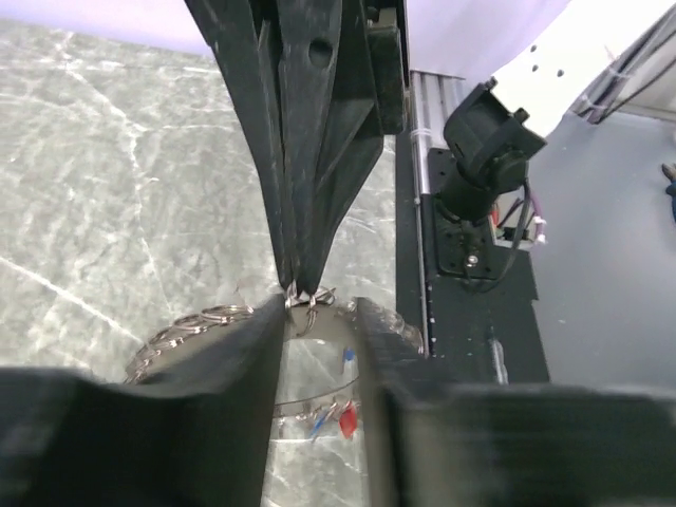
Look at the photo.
**Question:** Which one is closer to the lens, the surface at x=230, y=155 or the surface at x=492, y=59, in this image?
**Answer:** The surface at x=230, y=155

**Question:** Let me know the depth of the surface at x=657, y=85.
**Answer:** About 71.1 cm

**Question:** Which would the camera see as farther away: the surface at x=57, y=44 or the surface at x=63, y=135?
**Answer:** The surface at x=57, y=44

**Question:** How far does the surface at x=281, y=175 lie from the point of view of this shot?
**Answer:** About 13.8 cm

